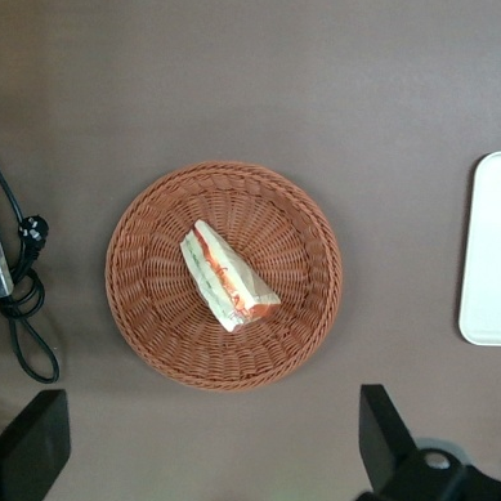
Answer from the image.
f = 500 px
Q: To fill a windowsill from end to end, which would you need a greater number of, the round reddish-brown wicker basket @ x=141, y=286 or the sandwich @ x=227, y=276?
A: the sandwich
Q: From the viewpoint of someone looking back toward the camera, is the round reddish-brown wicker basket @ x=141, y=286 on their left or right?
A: right
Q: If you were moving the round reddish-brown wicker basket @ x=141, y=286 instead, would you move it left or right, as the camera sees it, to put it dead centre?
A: right
